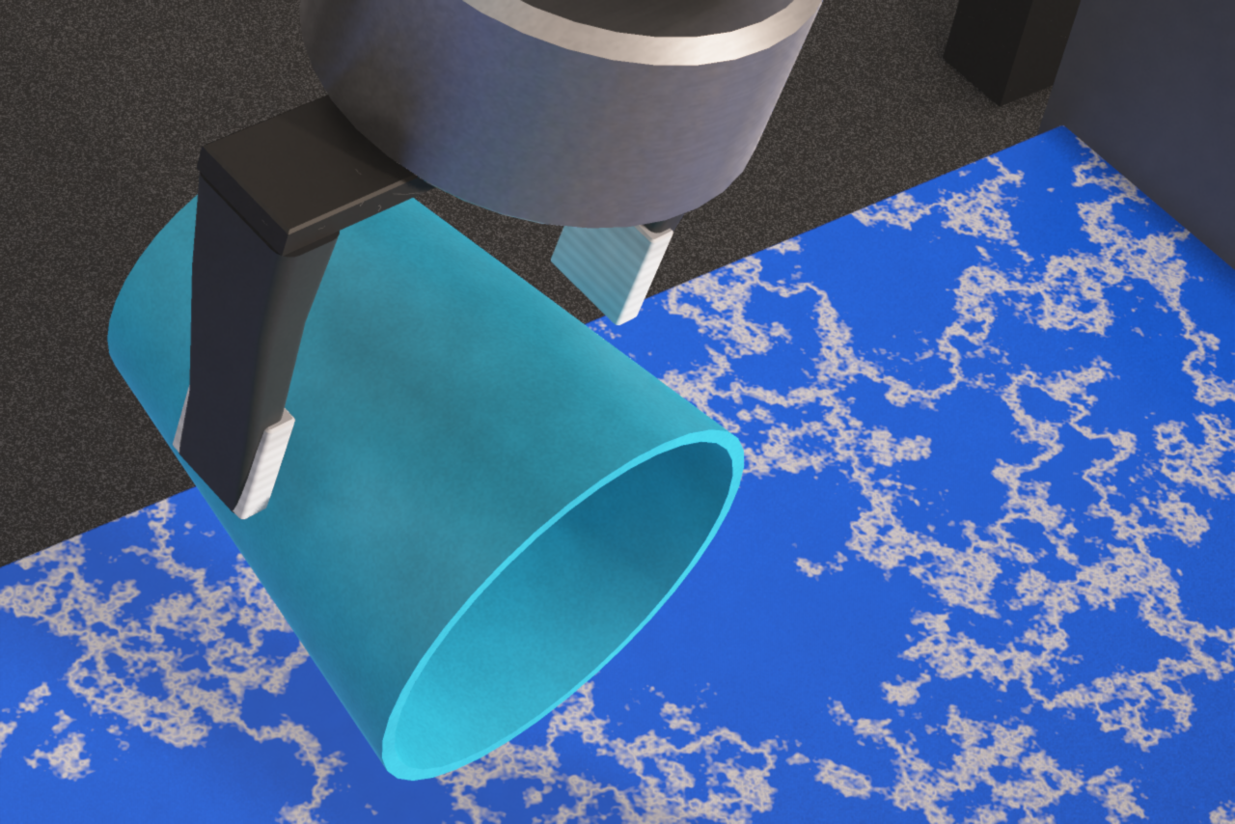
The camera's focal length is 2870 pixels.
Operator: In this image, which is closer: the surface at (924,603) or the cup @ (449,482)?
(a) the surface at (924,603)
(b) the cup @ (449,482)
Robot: b
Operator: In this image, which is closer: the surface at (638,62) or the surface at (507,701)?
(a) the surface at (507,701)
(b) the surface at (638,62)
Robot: b
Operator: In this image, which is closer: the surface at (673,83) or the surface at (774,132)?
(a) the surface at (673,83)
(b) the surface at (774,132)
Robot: a
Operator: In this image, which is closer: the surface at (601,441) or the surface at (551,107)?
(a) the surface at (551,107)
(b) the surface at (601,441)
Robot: a
